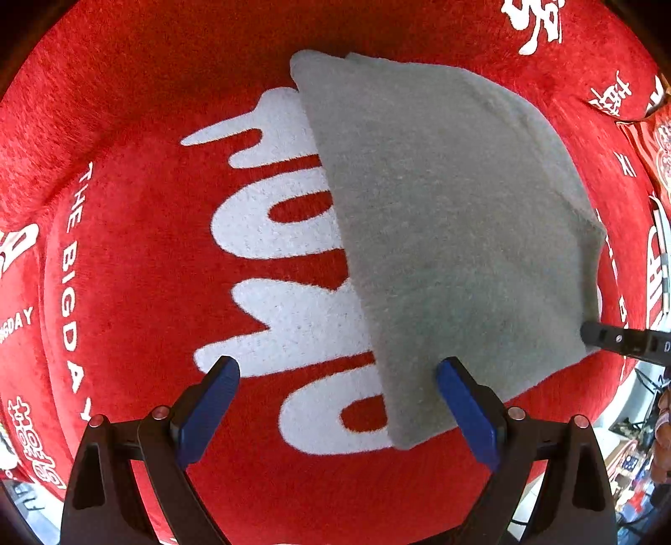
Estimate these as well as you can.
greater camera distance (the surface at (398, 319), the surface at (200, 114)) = the surface at (200, 114)
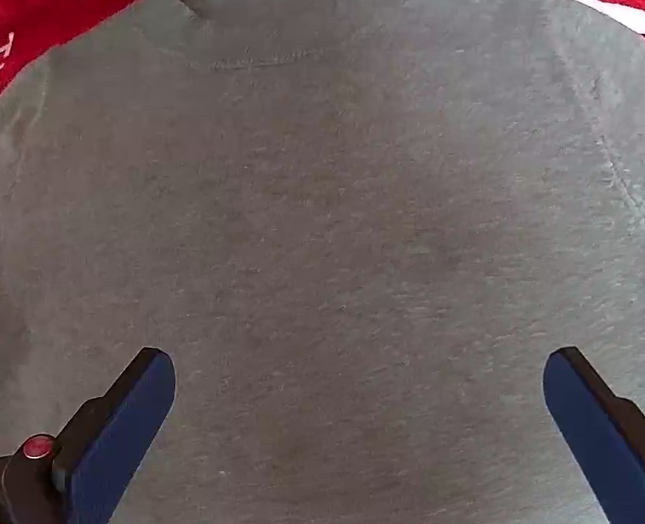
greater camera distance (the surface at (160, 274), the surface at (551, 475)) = the surface at (160, 274)
